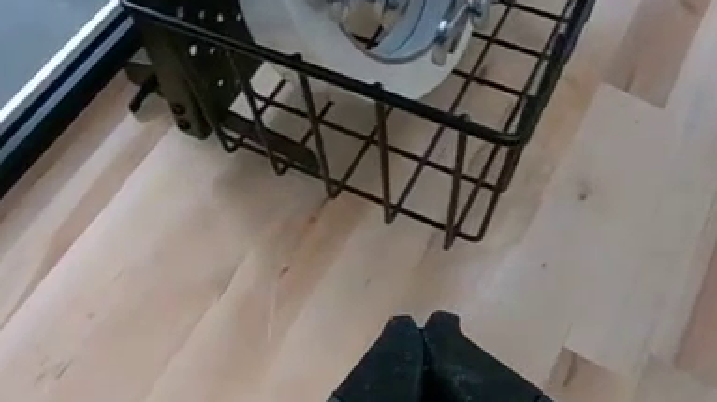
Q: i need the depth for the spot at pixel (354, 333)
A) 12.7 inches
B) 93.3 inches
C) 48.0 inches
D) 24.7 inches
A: A
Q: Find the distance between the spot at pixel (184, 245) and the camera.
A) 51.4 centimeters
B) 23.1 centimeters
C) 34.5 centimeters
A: C
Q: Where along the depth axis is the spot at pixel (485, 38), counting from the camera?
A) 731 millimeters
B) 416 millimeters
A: B
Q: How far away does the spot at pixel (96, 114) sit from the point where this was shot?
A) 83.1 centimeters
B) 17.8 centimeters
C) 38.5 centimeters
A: C
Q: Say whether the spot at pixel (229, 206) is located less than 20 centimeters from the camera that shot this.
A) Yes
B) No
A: B
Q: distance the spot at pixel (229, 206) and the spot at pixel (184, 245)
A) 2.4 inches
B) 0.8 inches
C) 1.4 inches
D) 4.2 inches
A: C
